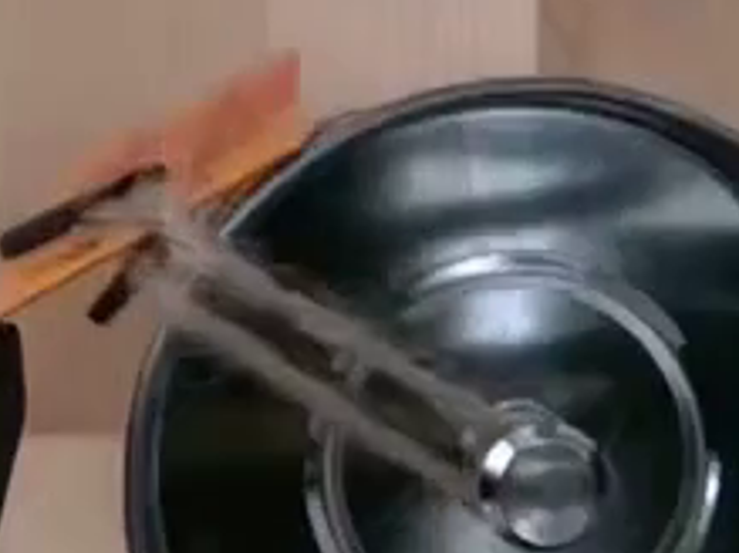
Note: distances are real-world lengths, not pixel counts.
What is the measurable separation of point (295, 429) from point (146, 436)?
14mm

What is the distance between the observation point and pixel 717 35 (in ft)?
0.60

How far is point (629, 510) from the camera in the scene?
108mm

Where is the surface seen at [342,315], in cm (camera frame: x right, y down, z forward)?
(-0.3, 0.3, 10.1)

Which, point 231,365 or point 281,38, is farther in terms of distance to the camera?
point 281,38

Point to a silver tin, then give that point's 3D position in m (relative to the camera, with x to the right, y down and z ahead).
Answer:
(504, 433), at (0.012, 0.014, 0.102)

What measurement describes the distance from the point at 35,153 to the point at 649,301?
11.2 centimetres

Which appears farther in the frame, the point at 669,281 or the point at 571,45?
the point at 571,45

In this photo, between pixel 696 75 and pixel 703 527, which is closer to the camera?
pixel 703 527

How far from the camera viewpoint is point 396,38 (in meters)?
0.18

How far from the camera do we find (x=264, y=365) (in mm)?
99

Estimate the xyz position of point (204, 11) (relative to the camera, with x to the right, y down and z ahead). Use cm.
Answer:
(-2.7, -4.4, 17.8)

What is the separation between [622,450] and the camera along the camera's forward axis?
10.7cm

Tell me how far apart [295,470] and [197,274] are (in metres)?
0.02

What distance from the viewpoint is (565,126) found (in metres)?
0.10

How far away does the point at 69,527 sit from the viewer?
188 millimetres

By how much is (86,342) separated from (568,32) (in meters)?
0.10

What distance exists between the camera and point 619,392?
0.349ft
